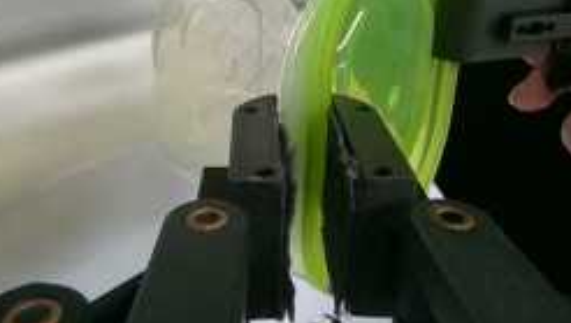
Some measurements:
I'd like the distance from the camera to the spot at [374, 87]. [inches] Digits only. 6.9
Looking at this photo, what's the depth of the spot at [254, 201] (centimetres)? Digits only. 8.0
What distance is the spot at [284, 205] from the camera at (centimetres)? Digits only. 8.3
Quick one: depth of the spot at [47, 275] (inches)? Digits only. 10.8
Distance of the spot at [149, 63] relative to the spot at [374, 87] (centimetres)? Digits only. 24.3
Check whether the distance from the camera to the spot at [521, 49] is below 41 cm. yes
